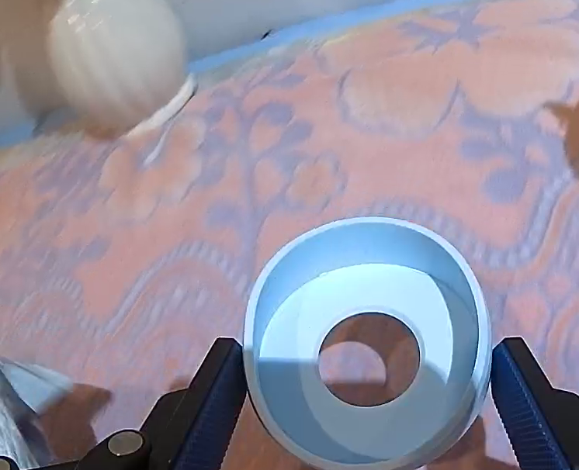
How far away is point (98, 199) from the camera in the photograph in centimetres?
28.9

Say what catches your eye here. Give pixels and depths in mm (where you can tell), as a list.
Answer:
- white ribbed vase [115, 63]: 269 mm
- light blue plastic ring [441, 419]

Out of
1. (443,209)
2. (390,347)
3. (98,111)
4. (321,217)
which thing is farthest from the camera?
(98,111)

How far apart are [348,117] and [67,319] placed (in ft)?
0.617

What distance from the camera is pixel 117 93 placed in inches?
11.13

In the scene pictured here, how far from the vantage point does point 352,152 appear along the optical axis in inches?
9.14

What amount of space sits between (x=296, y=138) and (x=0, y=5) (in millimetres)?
326

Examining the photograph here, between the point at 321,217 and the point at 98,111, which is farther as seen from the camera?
the point at 98,111

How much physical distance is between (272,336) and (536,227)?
0.377 ft

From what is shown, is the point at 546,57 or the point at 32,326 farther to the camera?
the point at 32,326

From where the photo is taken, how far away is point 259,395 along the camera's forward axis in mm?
112

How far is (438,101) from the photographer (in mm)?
230

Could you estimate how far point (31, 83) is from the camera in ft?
1.361

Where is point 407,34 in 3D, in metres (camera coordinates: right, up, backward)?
(0.069, 0.123, -0.269)

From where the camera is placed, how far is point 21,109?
44.2 cm

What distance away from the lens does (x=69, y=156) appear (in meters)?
0.332

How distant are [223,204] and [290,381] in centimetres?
13.8

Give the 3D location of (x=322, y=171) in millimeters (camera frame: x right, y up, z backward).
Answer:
(16, 31, -232)
